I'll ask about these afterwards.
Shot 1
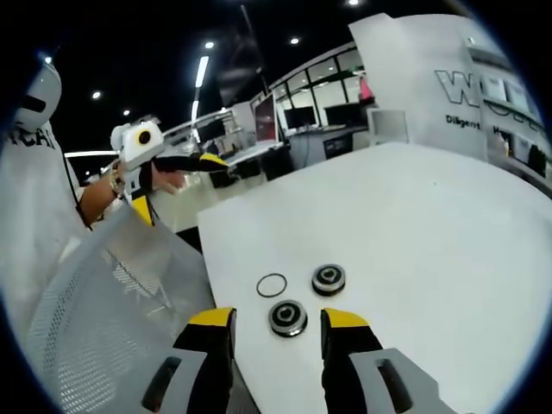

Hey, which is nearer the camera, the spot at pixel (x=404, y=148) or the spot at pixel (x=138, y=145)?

spot at pixel (x=138, y=145)

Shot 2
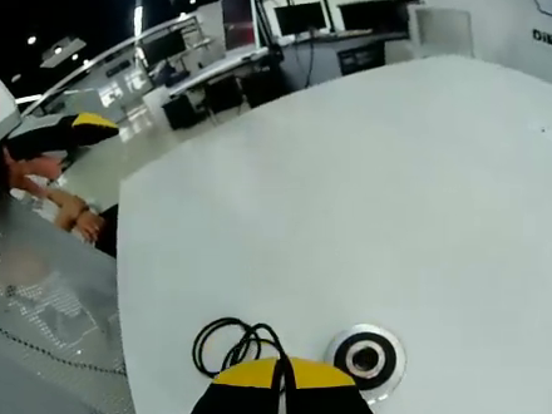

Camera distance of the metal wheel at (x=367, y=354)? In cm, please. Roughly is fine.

11

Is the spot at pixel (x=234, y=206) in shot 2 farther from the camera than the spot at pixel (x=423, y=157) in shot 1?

No.

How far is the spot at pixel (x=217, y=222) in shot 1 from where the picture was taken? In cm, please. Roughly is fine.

48

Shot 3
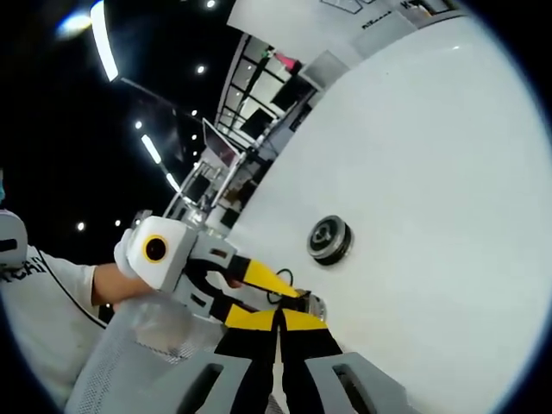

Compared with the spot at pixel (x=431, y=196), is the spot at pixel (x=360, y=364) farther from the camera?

No.

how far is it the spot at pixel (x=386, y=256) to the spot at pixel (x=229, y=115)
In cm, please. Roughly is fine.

511

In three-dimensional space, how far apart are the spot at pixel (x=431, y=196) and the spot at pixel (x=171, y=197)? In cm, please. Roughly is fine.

578

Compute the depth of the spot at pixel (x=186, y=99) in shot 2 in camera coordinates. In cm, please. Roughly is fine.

333

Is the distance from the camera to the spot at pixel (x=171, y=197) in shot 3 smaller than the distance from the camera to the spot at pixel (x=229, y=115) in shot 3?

No.

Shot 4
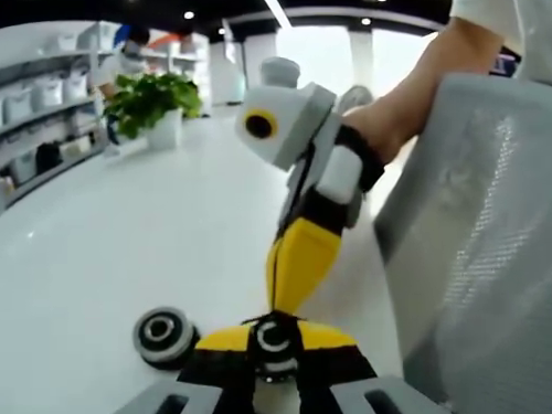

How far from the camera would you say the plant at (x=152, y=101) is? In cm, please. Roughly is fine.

64

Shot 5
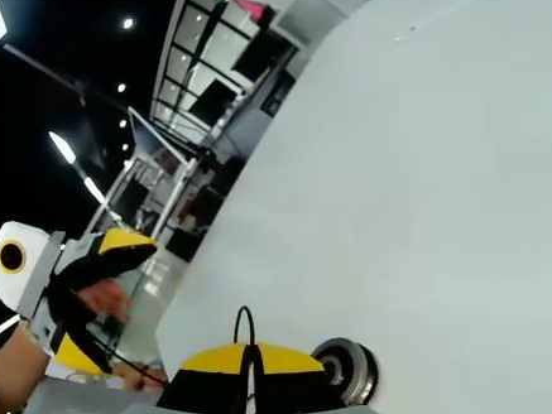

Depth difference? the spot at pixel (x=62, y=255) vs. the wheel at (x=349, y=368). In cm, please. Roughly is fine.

6

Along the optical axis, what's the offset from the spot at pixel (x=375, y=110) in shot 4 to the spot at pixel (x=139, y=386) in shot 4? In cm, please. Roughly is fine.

-11

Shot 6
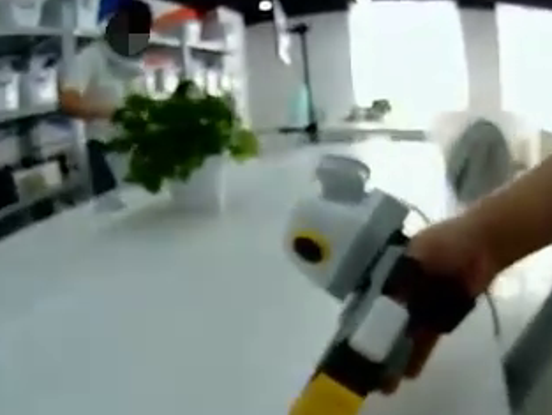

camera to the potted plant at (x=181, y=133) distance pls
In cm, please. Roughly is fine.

82

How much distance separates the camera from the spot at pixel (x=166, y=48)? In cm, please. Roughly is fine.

339

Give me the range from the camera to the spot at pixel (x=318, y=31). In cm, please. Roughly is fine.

512

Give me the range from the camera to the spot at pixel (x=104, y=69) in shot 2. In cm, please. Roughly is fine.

375

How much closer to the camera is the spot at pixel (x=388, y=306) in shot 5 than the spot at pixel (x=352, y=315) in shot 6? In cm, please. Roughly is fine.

10

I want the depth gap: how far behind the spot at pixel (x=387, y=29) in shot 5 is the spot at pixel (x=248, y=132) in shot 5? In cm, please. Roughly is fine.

186

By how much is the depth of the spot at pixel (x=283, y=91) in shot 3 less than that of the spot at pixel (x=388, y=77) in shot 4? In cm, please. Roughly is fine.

137

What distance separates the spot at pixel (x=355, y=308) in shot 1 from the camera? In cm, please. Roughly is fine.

18

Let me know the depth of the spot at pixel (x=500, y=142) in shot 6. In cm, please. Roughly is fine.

93

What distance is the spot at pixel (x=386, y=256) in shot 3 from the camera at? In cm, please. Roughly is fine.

11

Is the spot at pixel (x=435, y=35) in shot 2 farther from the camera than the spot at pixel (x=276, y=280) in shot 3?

Yes.

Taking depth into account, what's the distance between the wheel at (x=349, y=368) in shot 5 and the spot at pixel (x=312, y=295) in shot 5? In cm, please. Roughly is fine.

9

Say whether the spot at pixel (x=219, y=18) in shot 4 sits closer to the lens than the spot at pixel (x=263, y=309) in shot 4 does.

No.

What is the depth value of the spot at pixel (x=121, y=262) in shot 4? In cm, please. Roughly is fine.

21

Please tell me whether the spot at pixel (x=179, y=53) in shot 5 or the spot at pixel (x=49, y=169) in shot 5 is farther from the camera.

spot at pixel (x=179, y=53) in shot 5

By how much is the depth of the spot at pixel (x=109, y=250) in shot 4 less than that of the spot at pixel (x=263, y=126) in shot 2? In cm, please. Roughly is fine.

23

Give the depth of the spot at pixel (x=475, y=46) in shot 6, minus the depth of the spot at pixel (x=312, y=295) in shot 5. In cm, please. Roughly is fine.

410

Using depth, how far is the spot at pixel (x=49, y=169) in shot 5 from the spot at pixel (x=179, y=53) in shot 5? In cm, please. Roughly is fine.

262

